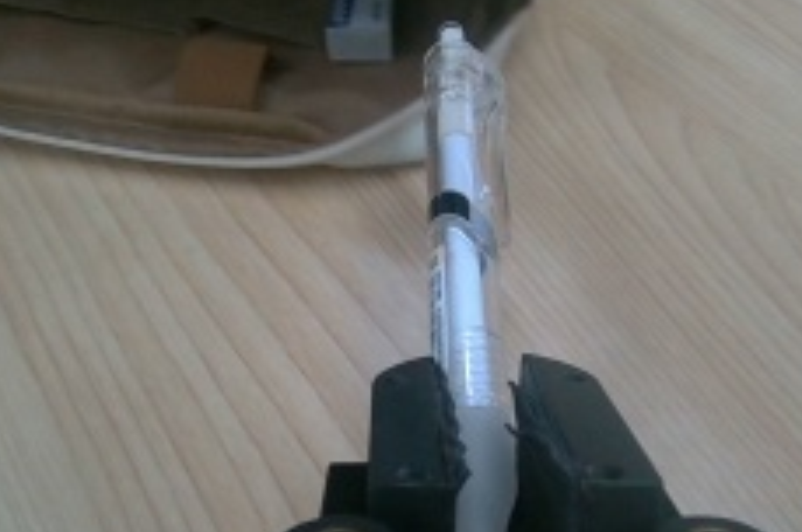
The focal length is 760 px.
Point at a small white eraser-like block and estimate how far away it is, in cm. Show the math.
Location: (358, 26)
Edges: (331, 10), (391, 13)
Apparent span = √((391 - 331)² + (13 - 10)²) = 60 px
Real span ≈ 1.7 cm
Distance from the camera = focal length · real span / apparent span = 760 · 1.7 / 60 = 21.5 cm
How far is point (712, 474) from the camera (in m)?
0.15
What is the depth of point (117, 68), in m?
0.23
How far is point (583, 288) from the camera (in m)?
0.18
